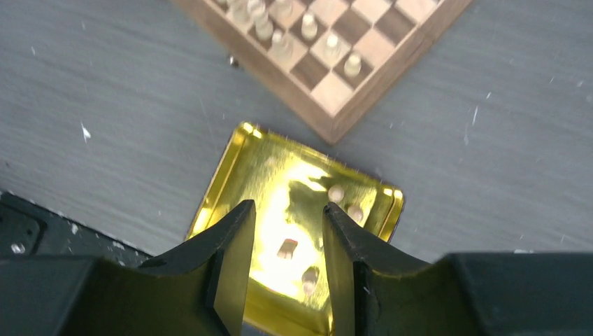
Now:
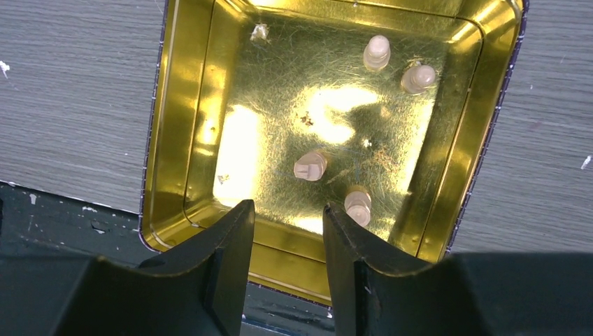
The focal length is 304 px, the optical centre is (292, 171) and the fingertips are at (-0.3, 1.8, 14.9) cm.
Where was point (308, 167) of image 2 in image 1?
[285, 253]
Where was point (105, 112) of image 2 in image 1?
[153, 181]
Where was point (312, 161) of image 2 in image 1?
[288, 249]
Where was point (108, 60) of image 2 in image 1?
[164, 148]
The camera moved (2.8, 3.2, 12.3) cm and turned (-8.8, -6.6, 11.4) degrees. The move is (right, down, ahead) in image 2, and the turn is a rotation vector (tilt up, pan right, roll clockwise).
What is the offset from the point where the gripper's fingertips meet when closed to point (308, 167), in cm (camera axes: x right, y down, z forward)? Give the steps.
Same point in image 1: (285, 253)
Lens distortion: small
Without the rotation = (285, 253) rotated by (8.8, 6.6, -11.4) degrees = (331, 201)
Disparity in y = 201 - 167 = 34 px
Pixels from centre = 201 - 171 = 30 px
Depth = (focal length × move down - pixels from centre × move ahead) / disparity = (304 × 3.2 - 30 × 12.3) / 34 = (972.8 - 369) / 34 = 603.8 / 34 = 17.8 cm
Right of the camera = (x - centre x) × depth / focal length = (308 - 292) × 17.8 / 304 = 0.9 cm
Down from the camera = (y - centre y) × depth / focal length = (167 - 171) × 17.8 / 304 = -0.2 cm
From the fingertips = (right, down, depth) - fingertips = (0.9, -0.2, 17.8) - (-0.3, 1.8, 14.9) = (1.2, -2.0, 2.9) cm
Would closing now pinch that exact spot? no
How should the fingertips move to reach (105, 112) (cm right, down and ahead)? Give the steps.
Same point in image 1: (153, 181)
Lens distortion: small
Without the rotation = (153, 181) rotated by (8.8, 6.6, -11.4) degrees = (193, 158)
Disparity in x = 193 - 105 = 88 px
Pixels from centre = 193 - 292 = -99 px
Depth = (focal length × move right - pixels from centre × move ahead) / disparity = (304 × 2.8 - (-99) × 12.3) / 88 = (851.2 - (-1217.7)) / 88 = 2068.9 / 88 = 23.5 cm
Right of the camera ≈ -14.6 cm
Down from the camera ≈ -4.7 cm
From the fingertips = (right, down, depth) - fingertips = (-14.6, -4.7, 23.5) - (-0.3, 1.8, 14.9) = (-14.3, -6.5, 8.6) cm
Would closing now pinch that exact spot? no
